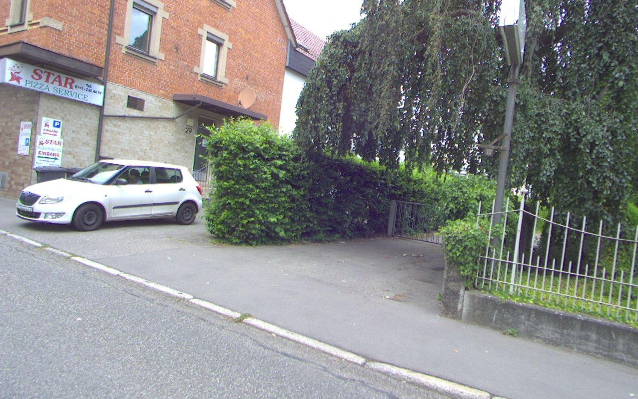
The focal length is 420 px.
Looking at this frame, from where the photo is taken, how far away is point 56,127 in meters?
12.5

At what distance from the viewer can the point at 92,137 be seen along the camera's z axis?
1331 centimetres

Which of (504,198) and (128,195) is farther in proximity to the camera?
(128,195)

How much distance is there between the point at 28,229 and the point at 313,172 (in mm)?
6080

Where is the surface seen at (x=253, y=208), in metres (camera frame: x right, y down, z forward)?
(-1.37, 0.18, 9.04)

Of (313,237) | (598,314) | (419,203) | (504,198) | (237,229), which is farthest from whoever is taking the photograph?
(419,203)

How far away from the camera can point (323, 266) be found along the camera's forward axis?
7.73m

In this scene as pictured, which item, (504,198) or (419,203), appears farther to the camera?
(419,203)

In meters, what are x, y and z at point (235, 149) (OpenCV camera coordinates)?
(-1.68, -0.98, 8.67)

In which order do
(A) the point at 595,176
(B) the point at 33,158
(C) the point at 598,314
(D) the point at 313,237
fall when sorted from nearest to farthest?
(C) the point at 598,314 → (A) the point at 595,176 → (D) the point at 313,237 → (B) the point at 33,158

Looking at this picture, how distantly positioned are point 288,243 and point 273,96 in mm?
11430

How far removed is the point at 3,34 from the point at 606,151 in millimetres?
16553

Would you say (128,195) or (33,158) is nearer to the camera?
(128,195)

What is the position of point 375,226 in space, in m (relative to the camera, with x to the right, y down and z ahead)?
(1.84, 0.84, 13.60)

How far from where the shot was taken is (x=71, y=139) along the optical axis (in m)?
12.8

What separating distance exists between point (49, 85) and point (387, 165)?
31.9ft

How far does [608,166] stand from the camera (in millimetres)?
6835

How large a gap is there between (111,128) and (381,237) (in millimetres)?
9205

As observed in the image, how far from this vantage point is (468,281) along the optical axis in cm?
529

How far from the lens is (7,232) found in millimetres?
8404

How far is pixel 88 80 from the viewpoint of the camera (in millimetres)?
13060

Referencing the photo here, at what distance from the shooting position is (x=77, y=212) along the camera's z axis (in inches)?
347

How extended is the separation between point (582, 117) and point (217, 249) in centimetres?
715
